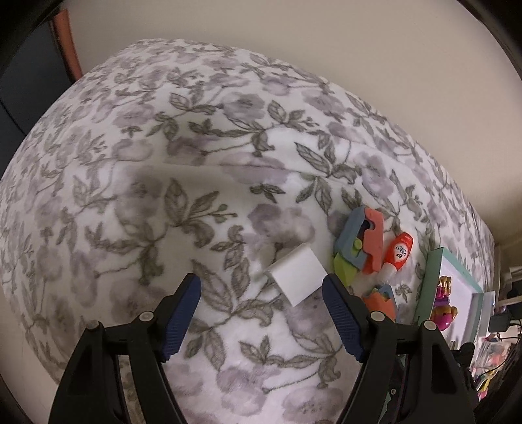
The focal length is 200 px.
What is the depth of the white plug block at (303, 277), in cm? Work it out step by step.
Actual size ≈ 4.1 cm
Edges: (286, 254), (313, 292)
Size in pixels = √((313 − 286)² + (292 − 254)²) = 47 px
Depth = focal length × actual size ÷ size in pixels = 200 × 4.1 ÷ 47 = 17.4 cm
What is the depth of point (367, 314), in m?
0.074
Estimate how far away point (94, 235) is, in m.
0.168
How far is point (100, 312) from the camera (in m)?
0.145
